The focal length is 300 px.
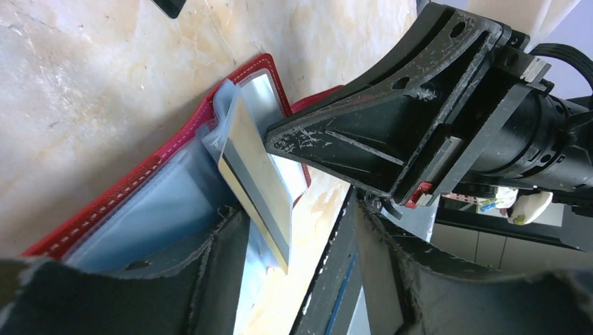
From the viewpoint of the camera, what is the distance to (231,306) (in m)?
0.111

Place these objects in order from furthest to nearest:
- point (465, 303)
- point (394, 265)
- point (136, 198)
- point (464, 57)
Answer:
1. point (464, 57)
2. point (136, 198)
3. point (394, 265)
4. point (465, 303)

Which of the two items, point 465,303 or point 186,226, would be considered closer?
point 465,303

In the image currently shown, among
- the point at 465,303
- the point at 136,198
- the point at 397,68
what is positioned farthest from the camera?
the point at 397,68

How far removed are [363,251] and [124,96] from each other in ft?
0.369

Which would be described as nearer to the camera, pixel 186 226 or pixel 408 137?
pixel 186 226

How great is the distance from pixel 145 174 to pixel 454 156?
0.478 ft

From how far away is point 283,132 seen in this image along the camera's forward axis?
167 millimetres

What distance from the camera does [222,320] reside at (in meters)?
0.098

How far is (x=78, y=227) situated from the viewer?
102mm

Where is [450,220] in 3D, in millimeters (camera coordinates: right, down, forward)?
(2119, 761, 4272)

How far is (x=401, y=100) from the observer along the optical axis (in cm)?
15.9

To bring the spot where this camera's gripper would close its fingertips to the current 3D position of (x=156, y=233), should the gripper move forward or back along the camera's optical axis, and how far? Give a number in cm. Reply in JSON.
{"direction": "back", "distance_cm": 2.7}

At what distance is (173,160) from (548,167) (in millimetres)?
203

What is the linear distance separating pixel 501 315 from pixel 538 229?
14.653ft

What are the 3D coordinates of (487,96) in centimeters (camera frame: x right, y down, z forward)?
(9.1, -3.5, 14.6)

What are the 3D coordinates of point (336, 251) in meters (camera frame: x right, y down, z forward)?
(0.034, 0.084, 0.299)

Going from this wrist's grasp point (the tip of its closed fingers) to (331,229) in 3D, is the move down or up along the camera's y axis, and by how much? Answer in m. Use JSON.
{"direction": "down", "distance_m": 0.041}

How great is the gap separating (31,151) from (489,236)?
4861mm

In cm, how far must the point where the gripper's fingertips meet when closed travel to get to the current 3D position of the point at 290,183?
6.9

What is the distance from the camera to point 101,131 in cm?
10.9

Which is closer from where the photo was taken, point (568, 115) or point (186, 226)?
point (186, 226)

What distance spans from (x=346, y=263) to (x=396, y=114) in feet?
0.682

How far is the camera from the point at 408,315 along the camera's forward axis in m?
0.074

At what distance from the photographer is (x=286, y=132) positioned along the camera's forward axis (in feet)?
0.548

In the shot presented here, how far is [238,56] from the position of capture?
162 mm

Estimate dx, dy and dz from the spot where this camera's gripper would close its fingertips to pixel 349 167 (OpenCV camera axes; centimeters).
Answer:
(2.9, -1.9, 3.2)
